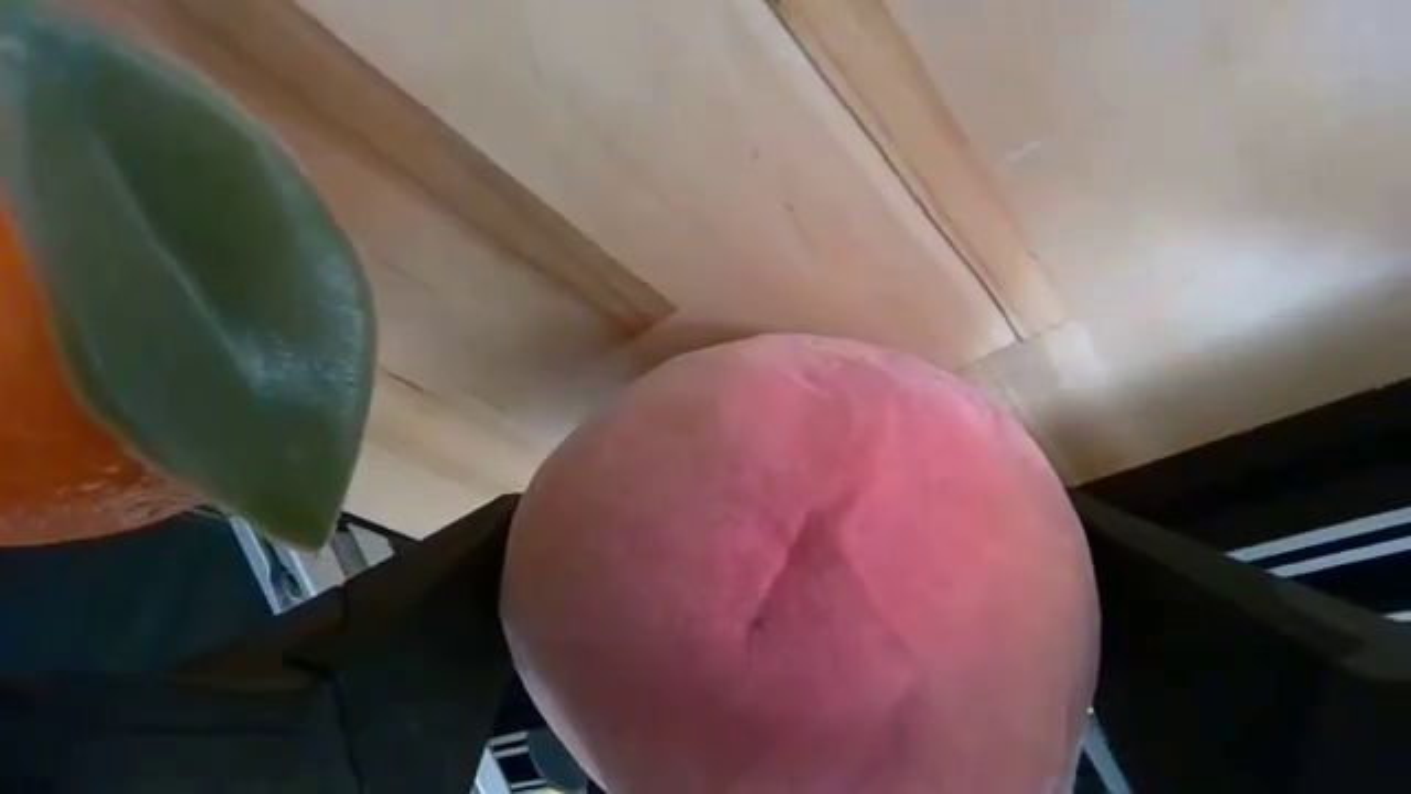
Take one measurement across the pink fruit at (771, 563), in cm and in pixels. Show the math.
Real size ~ 6.6 cm
Opposite edges: (505, 563), (1092, 563)
Apparent size = 1092 - 505 = 587 px
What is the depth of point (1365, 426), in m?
0.117
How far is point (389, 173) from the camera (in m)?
0.082
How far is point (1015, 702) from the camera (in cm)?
7.0
